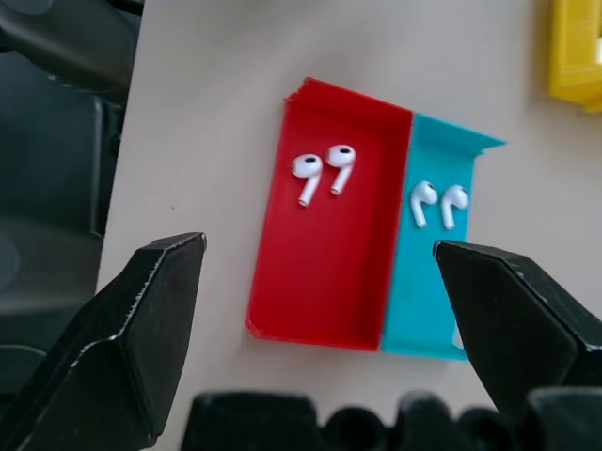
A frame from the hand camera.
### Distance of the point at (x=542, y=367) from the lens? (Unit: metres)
0.064

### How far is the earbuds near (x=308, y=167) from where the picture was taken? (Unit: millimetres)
225

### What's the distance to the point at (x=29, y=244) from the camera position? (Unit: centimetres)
31.5

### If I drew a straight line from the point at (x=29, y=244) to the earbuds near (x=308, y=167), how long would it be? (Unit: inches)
10.1

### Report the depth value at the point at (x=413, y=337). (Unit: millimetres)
247

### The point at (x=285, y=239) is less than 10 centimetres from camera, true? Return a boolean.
False

